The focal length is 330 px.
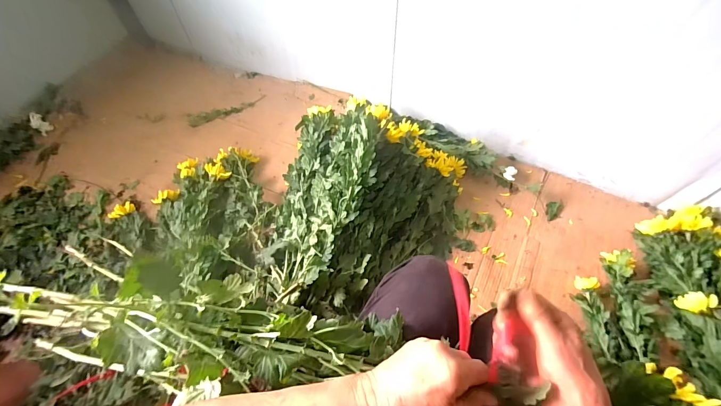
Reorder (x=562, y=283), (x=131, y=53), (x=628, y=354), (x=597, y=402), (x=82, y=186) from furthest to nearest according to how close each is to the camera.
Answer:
(x=131, y=53)
(x=82, y=186)
(x=562, y=283)
(x=628, y=354)
(x=597, y=402)

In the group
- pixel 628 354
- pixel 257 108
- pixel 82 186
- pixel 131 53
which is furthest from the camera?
pixel 131 53

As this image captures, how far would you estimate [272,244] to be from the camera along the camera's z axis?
0.81 meters

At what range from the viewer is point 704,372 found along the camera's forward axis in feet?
2.34

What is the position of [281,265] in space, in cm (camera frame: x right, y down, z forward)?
(-19.3, 15.4, 80.1)

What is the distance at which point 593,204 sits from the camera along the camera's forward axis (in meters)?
1.00

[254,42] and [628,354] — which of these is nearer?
[628,354]

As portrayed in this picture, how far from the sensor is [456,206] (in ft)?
3.33

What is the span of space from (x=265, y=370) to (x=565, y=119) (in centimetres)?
103.8

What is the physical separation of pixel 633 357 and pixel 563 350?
672 millimetres

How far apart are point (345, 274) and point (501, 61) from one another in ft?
2.46

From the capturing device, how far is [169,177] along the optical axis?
1.09 meters

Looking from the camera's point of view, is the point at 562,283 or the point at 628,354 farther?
the point at 562,283

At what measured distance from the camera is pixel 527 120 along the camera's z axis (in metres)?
1.01

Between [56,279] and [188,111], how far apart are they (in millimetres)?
679

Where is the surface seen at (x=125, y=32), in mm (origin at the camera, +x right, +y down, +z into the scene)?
(-1073, -781, 1491)

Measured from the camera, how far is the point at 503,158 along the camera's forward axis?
1.10 metres

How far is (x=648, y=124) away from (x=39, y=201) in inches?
68.72

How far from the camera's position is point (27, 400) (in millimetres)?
662

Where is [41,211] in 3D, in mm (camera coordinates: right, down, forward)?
(-954, 26, 976)

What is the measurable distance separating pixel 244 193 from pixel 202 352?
2.253 ft

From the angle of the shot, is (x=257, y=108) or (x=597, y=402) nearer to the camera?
(x=597, y=402)

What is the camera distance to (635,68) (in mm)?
783
